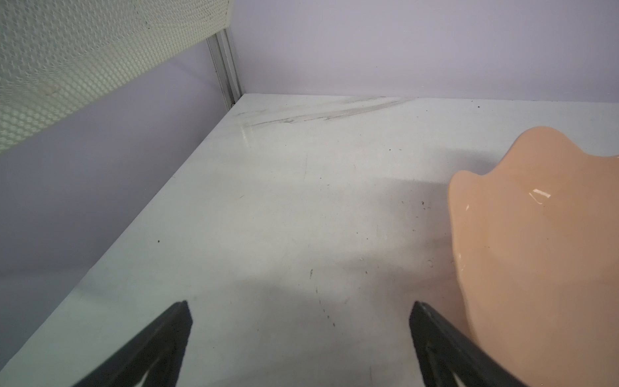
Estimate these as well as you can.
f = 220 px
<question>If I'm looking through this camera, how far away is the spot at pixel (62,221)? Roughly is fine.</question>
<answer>Around 22 centimetres.</answer>
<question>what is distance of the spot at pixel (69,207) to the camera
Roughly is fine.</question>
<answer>Around 22 centimetres.</answer>
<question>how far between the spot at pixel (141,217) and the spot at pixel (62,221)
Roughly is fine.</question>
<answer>Around 7 centimetres.</answer>
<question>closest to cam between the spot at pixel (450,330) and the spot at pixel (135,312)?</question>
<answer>The spot at pixel (450,330).</answer>
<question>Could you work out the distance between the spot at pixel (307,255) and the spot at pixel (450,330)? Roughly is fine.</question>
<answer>Around 13 centimetres.</answer>
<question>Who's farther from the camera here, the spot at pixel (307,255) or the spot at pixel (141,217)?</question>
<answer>The spot at pixel (141,217).</answer>
